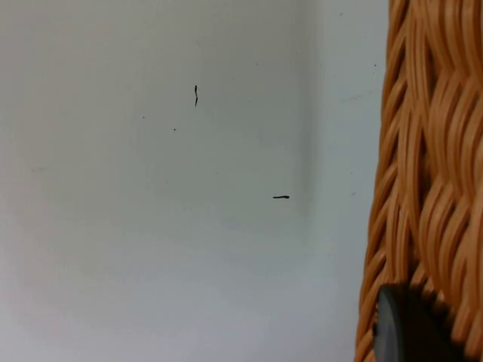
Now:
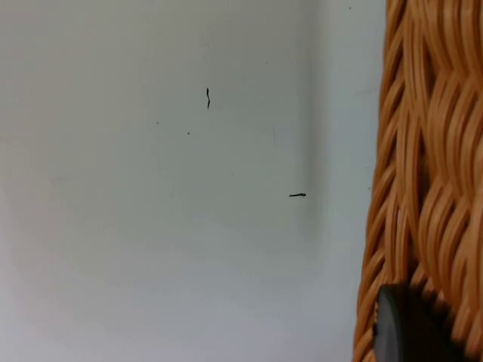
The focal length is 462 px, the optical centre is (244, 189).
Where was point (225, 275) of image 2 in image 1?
[209, 276]
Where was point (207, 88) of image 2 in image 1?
[196, 85]
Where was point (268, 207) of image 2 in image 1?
[255, 208]
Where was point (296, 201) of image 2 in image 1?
[281, 203]
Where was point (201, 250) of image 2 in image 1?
[185, 251]
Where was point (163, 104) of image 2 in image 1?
[151, 101]
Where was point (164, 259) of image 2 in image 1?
[148, 258]
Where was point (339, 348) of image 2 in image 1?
[322, 351]
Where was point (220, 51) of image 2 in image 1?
[211, 50]
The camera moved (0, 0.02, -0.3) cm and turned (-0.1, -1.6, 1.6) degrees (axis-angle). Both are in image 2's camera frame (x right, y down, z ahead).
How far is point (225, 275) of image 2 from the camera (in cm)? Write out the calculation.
Same point in image 1: (209, 276)
Lens distortion: small
Without the rotation = (209, 276) rotated by (0.1, 1.6, -1.6) degrees = (224, 276)
Parallax in x = 224 - 225 = -1 px, too small to triangulate
Depth by eye ~ 34.1 cm
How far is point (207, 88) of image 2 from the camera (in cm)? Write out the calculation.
Same point in image 1: (196, 85)
Lens distortion: small
Without the rotation = (196, 85) rotated by (0.1, 1.6, -1.6) degrees = (206, 86)
Parallax in y = 86 - 88 = -2 px, too small to triangulate
Depth by eye ~ 31.3 cm
